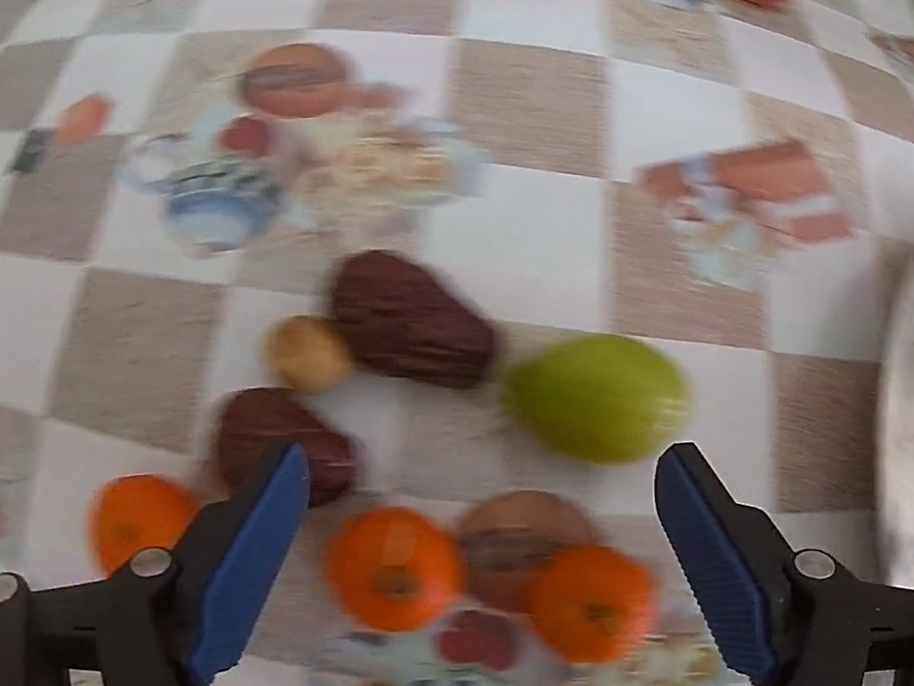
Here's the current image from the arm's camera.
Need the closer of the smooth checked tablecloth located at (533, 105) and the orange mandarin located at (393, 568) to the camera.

orange mandarin

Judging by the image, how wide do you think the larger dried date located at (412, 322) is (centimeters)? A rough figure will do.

3

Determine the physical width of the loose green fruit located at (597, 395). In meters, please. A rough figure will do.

0.04

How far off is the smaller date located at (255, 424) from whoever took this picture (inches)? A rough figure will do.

6

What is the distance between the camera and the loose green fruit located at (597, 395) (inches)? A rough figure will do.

6

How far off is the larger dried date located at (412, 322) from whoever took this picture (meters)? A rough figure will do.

0.16

